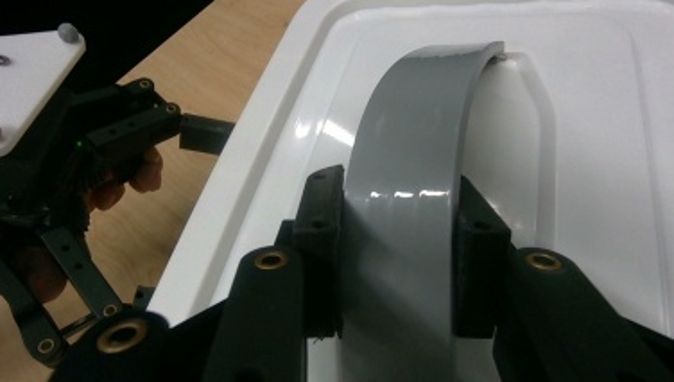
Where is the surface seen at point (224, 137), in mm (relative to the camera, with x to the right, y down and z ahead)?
(-64, -31, 224)

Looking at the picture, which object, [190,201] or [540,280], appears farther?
[190,201]

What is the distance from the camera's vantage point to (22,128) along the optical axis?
5.42 inches

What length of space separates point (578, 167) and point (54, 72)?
0.191 m

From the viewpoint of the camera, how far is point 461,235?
7.3 cm

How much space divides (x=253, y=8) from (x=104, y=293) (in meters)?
0.408

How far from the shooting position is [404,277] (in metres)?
0.076

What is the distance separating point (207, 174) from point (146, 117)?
0.136 meters

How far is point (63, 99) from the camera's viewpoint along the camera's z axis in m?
0.181

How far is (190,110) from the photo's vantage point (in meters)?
0.398

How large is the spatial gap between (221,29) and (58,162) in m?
0.338

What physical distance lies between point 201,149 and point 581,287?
0.690ft

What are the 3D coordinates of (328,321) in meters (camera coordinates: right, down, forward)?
(-0.002, 0.026, 0.078)

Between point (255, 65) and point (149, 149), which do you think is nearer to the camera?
point (149, 149)

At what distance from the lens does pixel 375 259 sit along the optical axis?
3.08 inches

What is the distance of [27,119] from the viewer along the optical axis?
139mm

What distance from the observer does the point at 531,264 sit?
6.9cm

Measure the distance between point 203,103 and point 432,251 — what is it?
374 millimetres

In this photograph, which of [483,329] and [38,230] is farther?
[38,230]

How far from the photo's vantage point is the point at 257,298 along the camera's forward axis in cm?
6.1

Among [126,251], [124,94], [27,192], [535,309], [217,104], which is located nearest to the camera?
[535,309]

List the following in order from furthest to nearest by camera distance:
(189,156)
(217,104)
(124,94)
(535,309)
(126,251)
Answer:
(217,104), (189,156), (126,251), (124,94), (535,309)

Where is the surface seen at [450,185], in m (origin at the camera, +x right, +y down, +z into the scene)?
(0.023, -0.001, 0.078)
